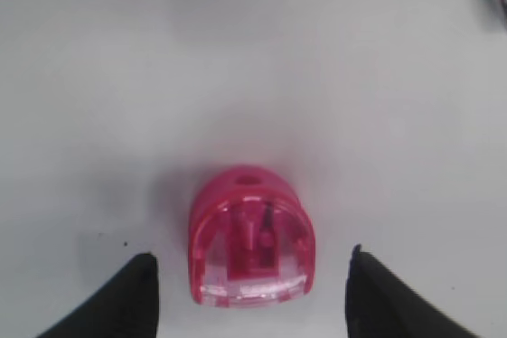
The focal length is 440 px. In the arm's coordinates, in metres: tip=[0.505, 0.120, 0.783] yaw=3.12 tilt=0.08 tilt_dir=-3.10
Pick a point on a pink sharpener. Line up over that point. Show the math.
Pink sharpener: pixel (250, 237)
Where the gripper would land: (253, 275)
Gap right in the picture ≈ -0.001 m
Gap up in the picture ≈ 0.012 m
Picture right, in the arm's axes = (cos(yaw), sin(yaw)) = (cos(3.12), sin(3.12)) = (-1.000, 0.022)
Picture up, in the arm's axes = (-sin(yaw), cos(yaw)) = (-0.022, -1.000)
Move = gap right × picture right + gap up × picture up = -0.001 × (-1.000, 0.022) + 0.012 × (-0.022, -1.000) = (0.001, -0.012) m
Target = tip + move = (0.505, 0.120) + (0.001, -0.012) = (0.506, 0.108) m
Length of the move = √(0.001² + (-0.012)²) = 0.012 m
Lined up before moving (within 0.02 m)? 0.012 < 0.02, so yes
